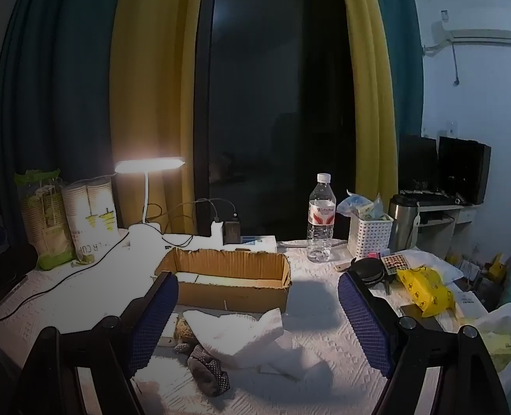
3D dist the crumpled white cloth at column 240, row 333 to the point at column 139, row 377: 0.172 m
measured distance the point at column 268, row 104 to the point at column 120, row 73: 0.634 m
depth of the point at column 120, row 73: 0.592 m
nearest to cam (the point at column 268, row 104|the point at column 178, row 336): the point at column 178, row 336
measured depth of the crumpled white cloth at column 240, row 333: 0.318 m
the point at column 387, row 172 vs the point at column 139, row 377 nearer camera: the point at column 139, row 377
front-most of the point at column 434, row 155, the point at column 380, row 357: the point at column 380, row 357
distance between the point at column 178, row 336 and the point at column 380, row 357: 0.354 m
